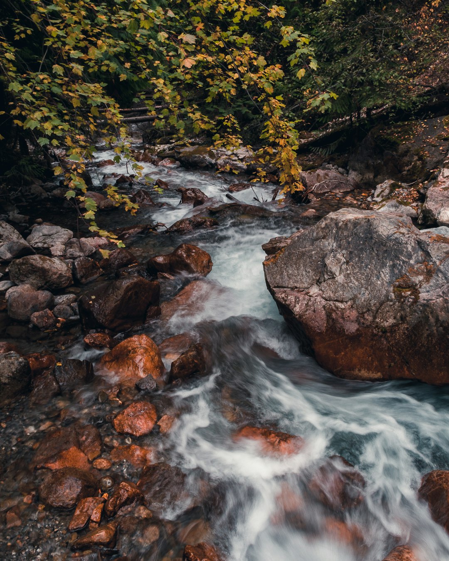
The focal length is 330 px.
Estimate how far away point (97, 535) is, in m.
2.662
